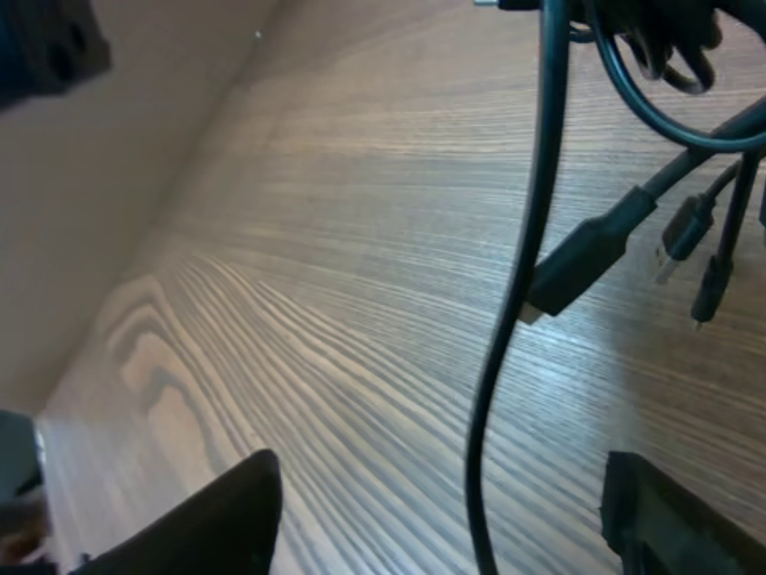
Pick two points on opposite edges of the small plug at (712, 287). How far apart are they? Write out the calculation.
Real size ≈ 2.4 cm
Edges: (700, 325), (723, 259)
Size in pixels = √((723 − 700)² + (325 − 259)²) = 70 px
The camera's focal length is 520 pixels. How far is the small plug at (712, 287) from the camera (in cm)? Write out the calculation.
Distance = focal length × real size ÷ size in pixels = 520 × 2.4 ÷ 70 = 17.8 cm
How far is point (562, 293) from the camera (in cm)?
12.2
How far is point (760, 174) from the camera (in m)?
0.188
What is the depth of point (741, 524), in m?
0.149
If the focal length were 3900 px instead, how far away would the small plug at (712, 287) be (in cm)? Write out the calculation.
Distance = focal length × real size ÷ size in pixels = 3900 × 2.4 ÷ 70 = 133.7 cm
